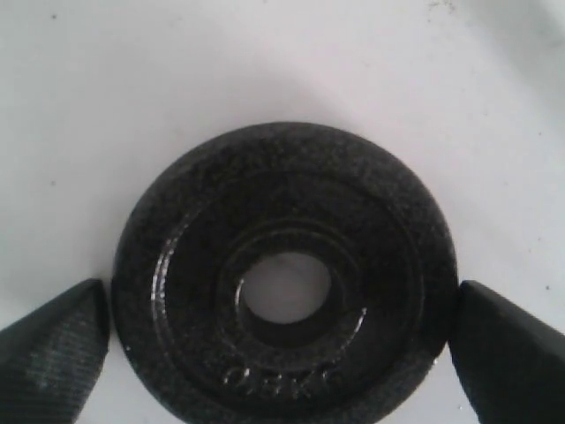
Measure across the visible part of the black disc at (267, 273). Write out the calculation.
True size: about 8.5 cm
Edge pixels: (115, 273), (455, 273)
Size in the image = 455 - 115 = 340 px
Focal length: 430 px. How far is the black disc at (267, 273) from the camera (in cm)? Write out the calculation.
Distance = focal length * true size / size in the image = 430 * 8.5 / 340 = 10.8 cm
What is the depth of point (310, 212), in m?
0.107
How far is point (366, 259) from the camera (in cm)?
11.0
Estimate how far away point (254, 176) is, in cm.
10.3
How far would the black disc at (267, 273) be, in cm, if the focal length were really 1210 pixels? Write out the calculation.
Distance = focal length * true size / size in the image = 1210 * 8.5 / 340 = 30.2 cm
